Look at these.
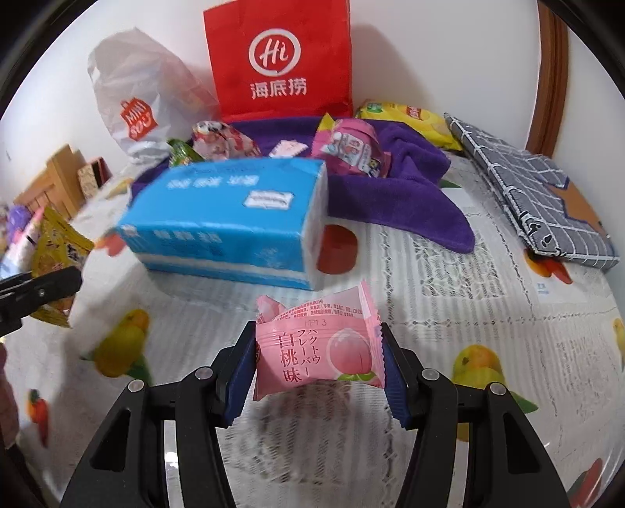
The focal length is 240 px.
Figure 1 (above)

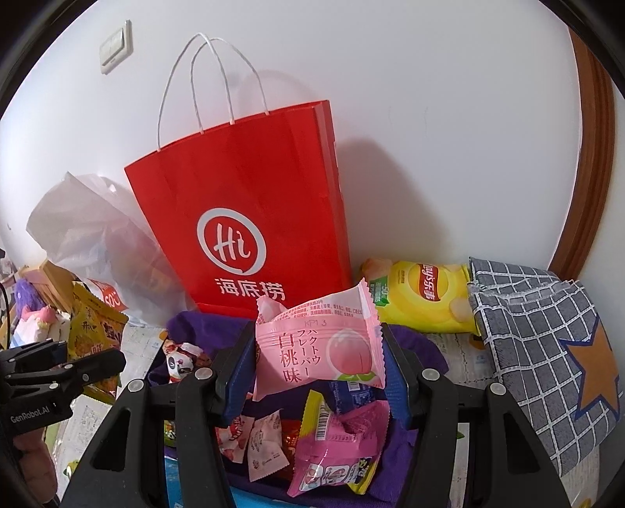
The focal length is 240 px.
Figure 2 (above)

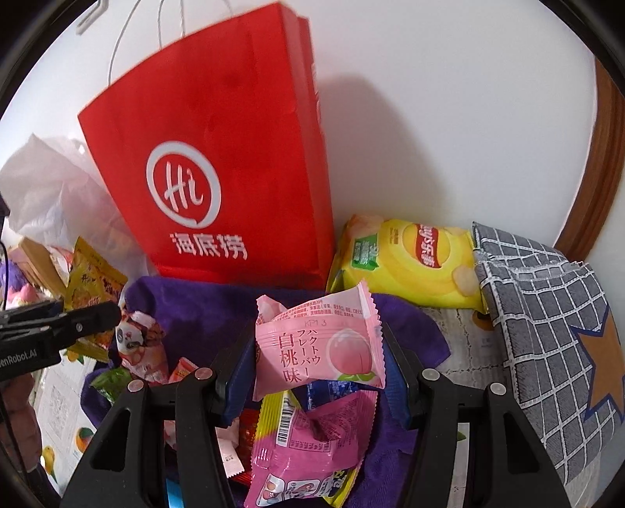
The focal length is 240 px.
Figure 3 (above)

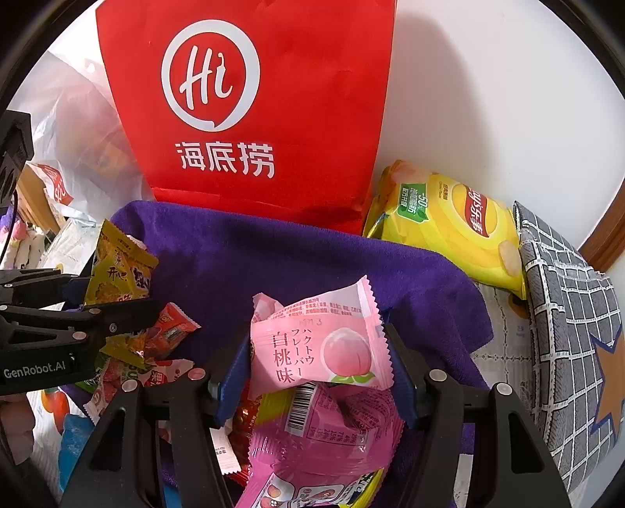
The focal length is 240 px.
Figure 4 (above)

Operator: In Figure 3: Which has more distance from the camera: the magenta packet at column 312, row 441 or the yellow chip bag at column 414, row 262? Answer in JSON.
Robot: {"estimate": "yellow chip bag"}
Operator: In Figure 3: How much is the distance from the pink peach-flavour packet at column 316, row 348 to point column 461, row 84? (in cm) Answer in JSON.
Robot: {"estimate_cm": 30.0}
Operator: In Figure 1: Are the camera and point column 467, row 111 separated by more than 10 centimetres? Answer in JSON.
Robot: {"estimate": true}
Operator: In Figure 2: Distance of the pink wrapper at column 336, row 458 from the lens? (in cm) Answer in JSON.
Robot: {"estimate_cm": 14.4}
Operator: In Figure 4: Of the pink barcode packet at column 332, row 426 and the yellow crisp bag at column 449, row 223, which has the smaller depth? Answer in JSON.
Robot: {"estimate": "pink barcode packet"}
